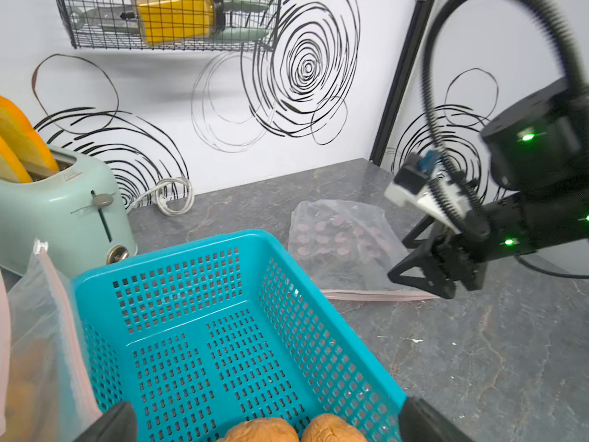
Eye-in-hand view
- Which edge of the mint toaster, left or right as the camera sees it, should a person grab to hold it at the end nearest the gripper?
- Right.
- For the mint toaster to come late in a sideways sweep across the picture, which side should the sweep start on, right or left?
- Right.
